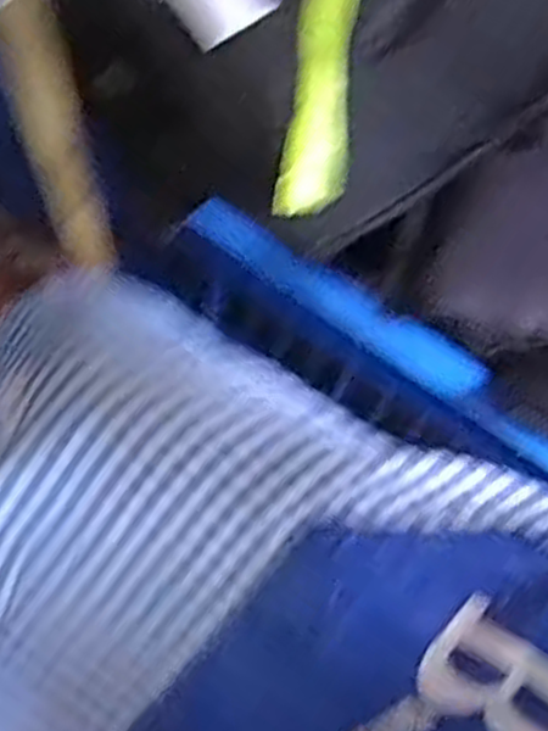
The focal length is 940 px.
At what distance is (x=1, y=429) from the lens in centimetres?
40.2

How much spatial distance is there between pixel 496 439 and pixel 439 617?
0.684 feet

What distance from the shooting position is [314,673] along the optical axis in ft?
1.269

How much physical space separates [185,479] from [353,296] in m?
0.230

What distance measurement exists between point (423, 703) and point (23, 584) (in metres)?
0.169

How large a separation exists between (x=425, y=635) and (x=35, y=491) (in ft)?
0.547

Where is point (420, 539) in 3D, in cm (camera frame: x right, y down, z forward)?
(5.8, 7.0, 38.7)

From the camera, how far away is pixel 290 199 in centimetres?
50.7

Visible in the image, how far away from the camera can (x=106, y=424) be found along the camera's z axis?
0.382 m

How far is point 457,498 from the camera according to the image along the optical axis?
1.358 feet

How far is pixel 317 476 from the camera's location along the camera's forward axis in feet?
1.265

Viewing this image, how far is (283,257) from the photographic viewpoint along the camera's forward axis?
576mm

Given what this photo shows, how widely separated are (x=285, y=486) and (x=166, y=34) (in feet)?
0.956

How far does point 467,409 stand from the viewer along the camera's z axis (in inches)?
22.49

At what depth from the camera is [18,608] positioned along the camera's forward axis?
38.9 cm

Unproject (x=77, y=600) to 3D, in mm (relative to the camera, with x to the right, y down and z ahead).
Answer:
(-84, 100, 394)

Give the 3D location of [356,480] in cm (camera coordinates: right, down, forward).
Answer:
(3.2, 4.7, 38.7)
